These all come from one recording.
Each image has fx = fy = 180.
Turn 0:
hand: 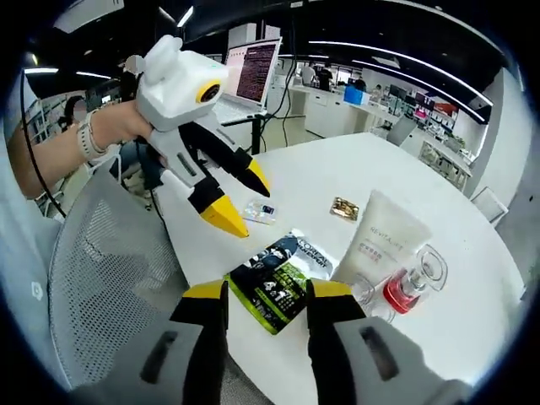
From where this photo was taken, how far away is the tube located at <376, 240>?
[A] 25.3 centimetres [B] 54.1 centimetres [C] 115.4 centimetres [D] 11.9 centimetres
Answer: [D]
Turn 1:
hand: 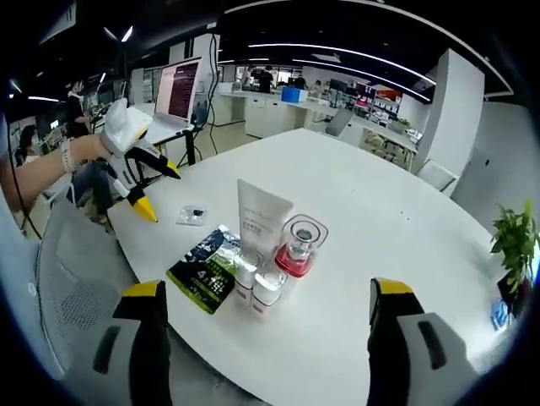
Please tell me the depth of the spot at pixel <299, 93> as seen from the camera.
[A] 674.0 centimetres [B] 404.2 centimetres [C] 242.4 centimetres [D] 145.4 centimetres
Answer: [C]
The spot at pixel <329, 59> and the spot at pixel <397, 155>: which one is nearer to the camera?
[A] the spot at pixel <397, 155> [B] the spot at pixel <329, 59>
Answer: [A]
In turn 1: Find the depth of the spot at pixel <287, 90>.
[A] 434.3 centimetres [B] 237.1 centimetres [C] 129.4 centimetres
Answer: [B]
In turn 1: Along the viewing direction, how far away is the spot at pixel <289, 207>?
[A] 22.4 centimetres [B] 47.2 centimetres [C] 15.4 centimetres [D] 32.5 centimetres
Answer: [C]
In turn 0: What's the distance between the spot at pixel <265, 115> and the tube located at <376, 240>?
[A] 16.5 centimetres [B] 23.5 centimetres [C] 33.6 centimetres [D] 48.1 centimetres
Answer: [D]
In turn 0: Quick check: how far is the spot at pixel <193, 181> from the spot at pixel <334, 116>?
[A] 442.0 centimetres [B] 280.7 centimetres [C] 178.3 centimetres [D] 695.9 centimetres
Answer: [B]
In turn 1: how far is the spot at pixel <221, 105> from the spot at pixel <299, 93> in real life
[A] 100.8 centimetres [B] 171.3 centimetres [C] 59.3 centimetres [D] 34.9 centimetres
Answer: [B]
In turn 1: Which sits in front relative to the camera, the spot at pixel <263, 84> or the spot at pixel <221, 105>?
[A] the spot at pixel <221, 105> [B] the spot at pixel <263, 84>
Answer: [A]
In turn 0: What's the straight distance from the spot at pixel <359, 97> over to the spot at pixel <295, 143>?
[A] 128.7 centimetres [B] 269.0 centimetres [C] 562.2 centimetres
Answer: [A]
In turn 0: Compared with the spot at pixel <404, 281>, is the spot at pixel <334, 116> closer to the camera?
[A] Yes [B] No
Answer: [B]
